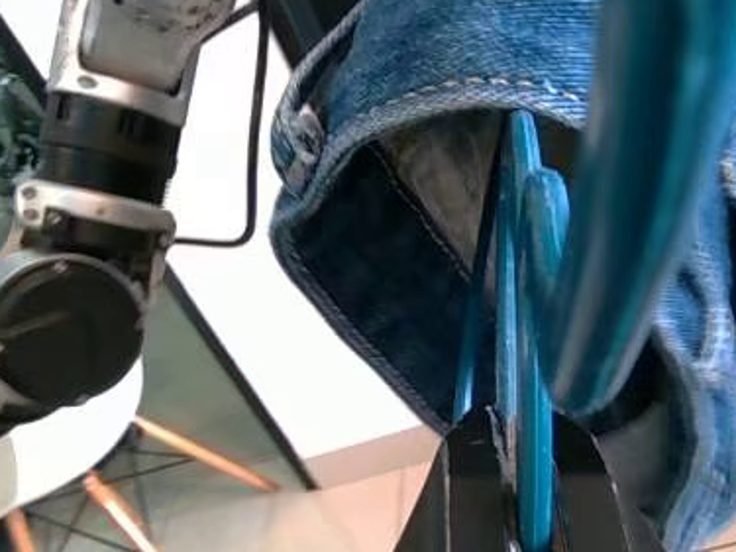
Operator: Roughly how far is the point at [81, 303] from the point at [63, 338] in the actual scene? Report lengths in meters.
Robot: 0.017 m.
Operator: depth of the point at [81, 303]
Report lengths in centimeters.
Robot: 35.3 cm.
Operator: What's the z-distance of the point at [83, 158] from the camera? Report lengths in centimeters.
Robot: 36.0 cm.
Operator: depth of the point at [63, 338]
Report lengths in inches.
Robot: 13.9 in.
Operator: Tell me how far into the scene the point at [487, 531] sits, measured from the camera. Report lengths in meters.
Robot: 0.074 m.
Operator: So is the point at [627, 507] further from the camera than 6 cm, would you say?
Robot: Yes.
